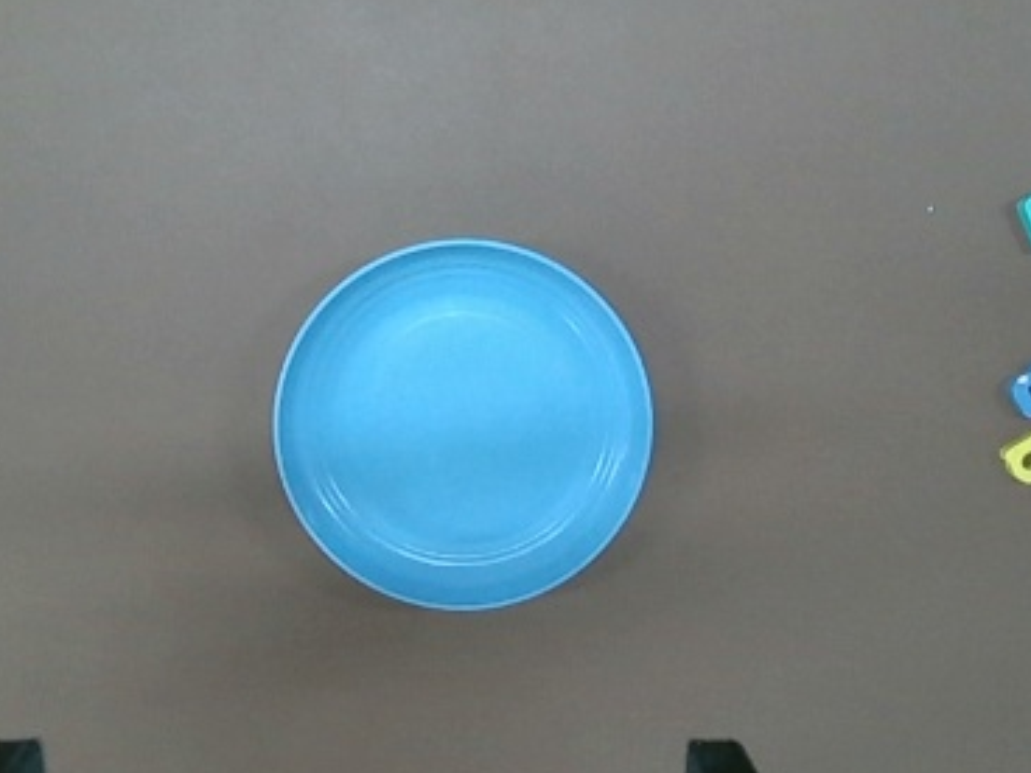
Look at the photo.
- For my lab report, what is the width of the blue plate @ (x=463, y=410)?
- The physical width of the blue plate @ (x=463, y=410) comes out to 19.6 centimetres.
